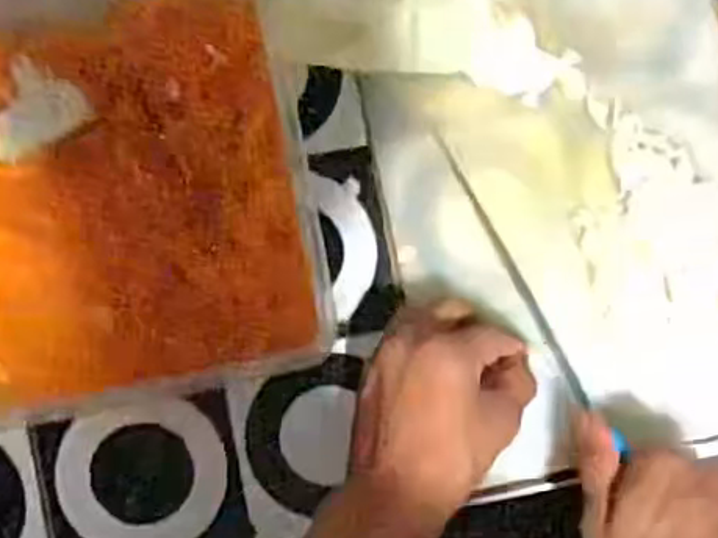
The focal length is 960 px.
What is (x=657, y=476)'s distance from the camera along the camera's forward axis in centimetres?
42.2

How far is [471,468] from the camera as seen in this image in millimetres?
427

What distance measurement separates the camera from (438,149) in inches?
20.16

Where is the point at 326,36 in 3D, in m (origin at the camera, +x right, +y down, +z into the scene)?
(-0.013, -0.119, 0.525)

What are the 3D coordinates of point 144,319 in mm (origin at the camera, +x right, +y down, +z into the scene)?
(-104, 28, 510)

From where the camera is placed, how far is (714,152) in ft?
1.631

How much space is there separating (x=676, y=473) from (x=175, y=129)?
0.295m

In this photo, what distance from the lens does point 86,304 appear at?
507 mm

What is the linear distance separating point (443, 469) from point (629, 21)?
0.263 m

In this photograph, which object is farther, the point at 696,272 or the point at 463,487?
the point at 696,272

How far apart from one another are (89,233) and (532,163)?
0.737 feet

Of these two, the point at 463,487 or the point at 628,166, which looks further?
the point at 628,166

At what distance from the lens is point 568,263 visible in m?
0.497

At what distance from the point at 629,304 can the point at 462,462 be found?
13.7 cm

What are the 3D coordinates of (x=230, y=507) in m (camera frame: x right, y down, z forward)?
(-0.065, 0.127, 0.514)

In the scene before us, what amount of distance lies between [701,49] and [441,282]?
7.43 inches

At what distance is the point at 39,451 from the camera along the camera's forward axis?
20.39 inches

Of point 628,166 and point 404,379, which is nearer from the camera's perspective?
point 404,379

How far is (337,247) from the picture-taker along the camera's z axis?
1.713 feet

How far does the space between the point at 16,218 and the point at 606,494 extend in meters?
0.311

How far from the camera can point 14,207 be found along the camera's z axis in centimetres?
49.8
